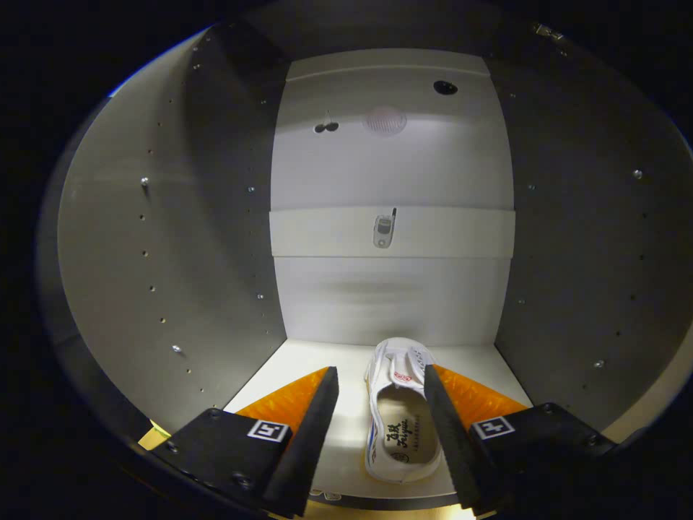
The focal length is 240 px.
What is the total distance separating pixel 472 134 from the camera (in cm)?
24.8

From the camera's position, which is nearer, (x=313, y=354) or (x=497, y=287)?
(x=497, y=287)

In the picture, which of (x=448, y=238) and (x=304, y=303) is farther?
(x=304, y=303)

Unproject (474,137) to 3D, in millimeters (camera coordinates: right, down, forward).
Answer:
(166, -197, 248)

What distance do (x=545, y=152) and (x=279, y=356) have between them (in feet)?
1.540

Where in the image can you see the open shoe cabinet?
[167, 238]

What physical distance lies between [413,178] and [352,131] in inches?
4.65

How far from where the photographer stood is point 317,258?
0.340 m

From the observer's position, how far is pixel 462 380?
0.103m

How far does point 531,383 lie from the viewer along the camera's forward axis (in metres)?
0.170

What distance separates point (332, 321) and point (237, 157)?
0.303 m

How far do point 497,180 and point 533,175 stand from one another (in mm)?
65

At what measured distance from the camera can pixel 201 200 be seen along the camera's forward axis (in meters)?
0.204

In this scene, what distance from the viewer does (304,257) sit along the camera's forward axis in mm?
344

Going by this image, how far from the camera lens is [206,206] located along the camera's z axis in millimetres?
214

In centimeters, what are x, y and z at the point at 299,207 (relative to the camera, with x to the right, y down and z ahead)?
(-7.0, -8.6, 33.0)

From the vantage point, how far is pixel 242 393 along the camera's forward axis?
0.233m
